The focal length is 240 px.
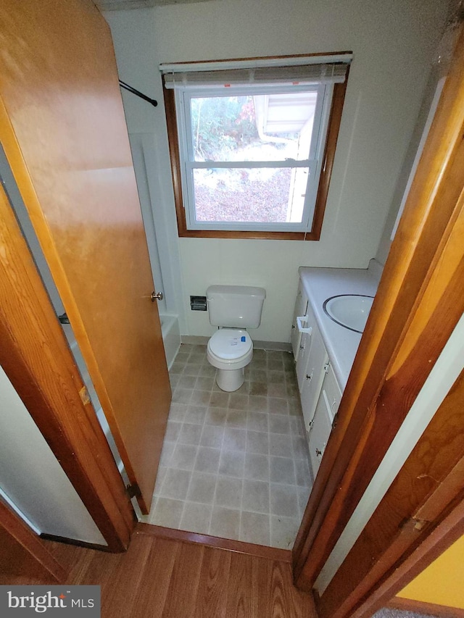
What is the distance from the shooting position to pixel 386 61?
1.37m

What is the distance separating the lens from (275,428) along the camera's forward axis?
1664 mm

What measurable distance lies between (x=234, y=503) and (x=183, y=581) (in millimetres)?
362

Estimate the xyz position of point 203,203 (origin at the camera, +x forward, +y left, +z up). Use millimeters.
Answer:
(1934, 232, 856)

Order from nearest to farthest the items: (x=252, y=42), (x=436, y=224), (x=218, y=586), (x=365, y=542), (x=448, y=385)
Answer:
1. (x=436, y=224)
2. (x=448, y=385)
3. (x=365, y=542)
4. (x=218, y=586)
5. (x=252, y=42)

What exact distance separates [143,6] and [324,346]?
219cm

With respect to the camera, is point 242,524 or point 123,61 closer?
point 242,524

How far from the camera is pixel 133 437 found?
1036mm

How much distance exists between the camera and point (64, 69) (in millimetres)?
612

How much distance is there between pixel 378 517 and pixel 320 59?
2.10 meters

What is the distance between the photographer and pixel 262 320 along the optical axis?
2279 mm

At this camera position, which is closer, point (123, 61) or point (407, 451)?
point (407, 451)

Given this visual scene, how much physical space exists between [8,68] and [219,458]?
1748mm

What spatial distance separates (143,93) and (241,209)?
3.18 feet

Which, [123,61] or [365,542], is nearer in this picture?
[365,542]

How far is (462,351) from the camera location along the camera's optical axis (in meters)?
0.39

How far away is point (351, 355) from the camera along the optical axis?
3.35 ft

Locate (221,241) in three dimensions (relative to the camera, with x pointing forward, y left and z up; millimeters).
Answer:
(1975, 87, 557)

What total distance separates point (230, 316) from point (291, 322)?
0.60m

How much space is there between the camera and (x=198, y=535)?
1150 mm

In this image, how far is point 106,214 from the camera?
0.82 metres

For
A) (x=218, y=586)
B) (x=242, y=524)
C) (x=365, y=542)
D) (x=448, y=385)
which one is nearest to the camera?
(x=448, y=385)

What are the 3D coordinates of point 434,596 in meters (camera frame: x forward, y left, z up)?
(0.84, -0.71, -1.01)
